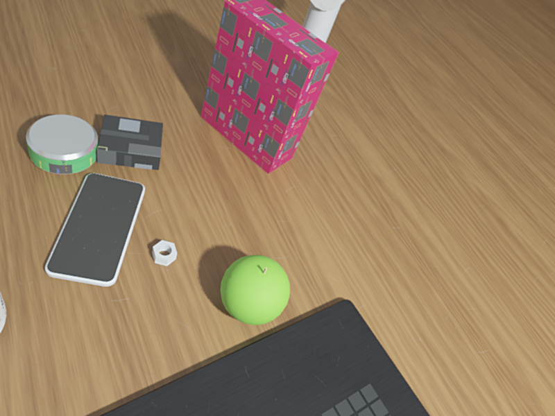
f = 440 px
The picture puts the box near <264, 80> at a depth of 61 cm.
The picture puts pixel <152, 148> at a depth of 62 cm.
From the viewpoint of this photo, the phone near <96, 231> is 54 cm away.
From where the picture was taken, the can near <62, 144> is about 57 cm away.
A straight line from the box near <264, 80> to the phone near <96, 231> would be 29 cm long.
Pixel <248, 141> sits 69 cm from the camera.
The distance from the camera to pixel <103, 272> comes out to 51 cm.
The picture puts pixel <318, 392> at a depth of 49 cm.
